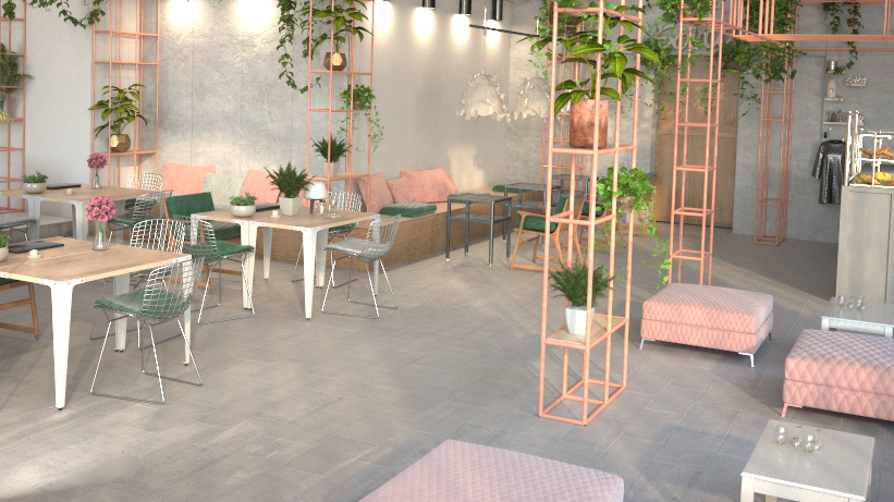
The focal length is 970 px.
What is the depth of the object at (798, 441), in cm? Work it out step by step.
Opposite edges: (775, 435), (820, 442)
Real size ≈ 22.2 cm
Apparent size = √((820 - 775)² + (442 - 435)²) = 46 px
Distance = focal length · real size / apparent size = 970 · 22.2 / 46 = 468.1 cm
